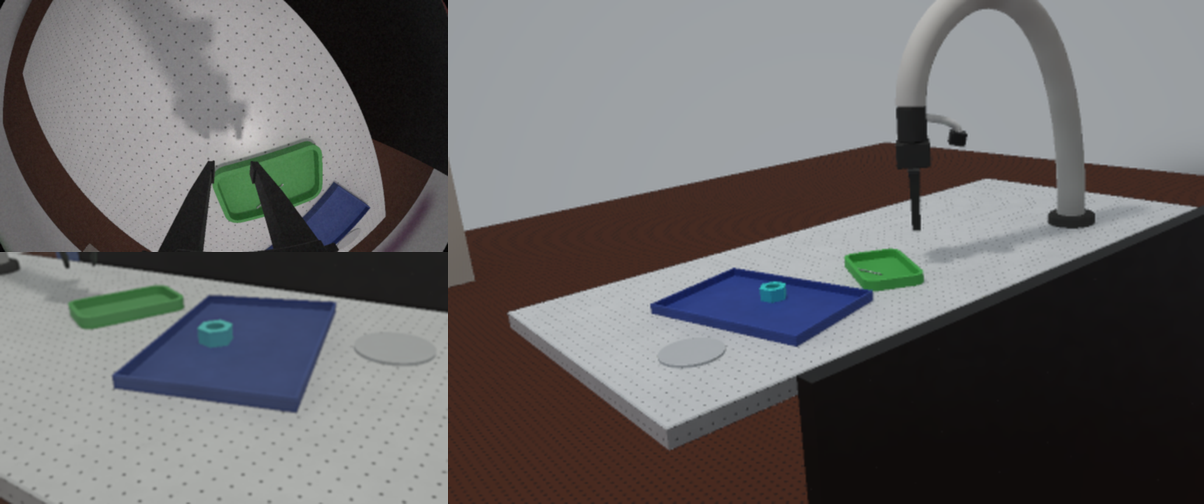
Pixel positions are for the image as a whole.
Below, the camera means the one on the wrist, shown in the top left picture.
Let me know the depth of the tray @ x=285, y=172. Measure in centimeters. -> Somewhere near 21.7 cm.
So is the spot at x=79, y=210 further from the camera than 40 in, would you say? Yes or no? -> yes
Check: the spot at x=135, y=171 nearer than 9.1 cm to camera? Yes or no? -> no
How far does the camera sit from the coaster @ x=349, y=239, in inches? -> Maybe 10.8 in.
